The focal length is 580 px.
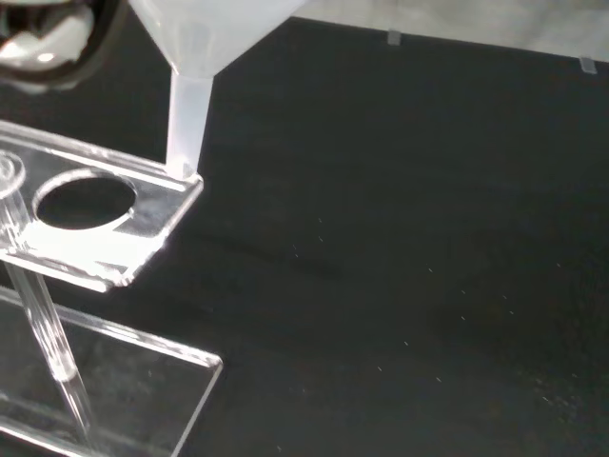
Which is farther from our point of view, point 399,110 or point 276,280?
point 399,110

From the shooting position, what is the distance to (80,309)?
44.9 centimetres

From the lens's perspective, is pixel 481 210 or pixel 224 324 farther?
pixel 481 210

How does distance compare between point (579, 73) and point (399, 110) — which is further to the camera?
point (579, 73)

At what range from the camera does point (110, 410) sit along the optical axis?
390mm

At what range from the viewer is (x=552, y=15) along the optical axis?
95.7cm

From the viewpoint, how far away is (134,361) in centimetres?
41.8

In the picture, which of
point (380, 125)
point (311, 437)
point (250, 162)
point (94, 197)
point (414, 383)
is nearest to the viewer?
point (311, 437)

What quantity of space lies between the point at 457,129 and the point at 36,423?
0.51m

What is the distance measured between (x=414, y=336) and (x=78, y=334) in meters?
0.25

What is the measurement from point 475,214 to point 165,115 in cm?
35.0

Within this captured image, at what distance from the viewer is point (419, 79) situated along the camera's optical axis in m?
0.75

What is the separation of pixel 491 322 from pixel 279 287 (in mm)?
174

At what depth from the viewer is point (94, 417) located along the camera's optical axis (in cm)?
38.6

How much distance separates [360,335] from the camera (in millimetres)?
451

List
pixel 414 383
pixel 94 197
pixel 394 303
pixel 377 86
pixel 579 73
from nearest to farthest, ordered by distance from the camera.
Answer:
pixel 414 383 < pixel 394 303 < pixel 94 197 < pixel 377 86 < pixel 579 73

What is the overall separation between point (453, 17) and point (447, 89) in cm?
26.8

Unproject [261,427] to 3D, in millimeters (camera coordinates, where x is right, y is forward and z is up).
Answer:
(-31, 391, -133)

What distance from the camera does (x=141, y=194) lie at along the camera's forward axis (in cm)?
27.3

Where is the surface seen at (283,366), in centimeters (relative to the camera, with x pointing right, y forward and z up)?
(-1.8, 42.6, -10.1)

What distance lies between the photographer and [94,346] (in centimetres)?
42.5

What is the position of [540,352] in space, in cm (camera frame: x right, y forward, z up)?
(18.0, 45.3, -9.6)

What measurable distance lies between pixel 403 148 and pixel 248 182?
0.18 m
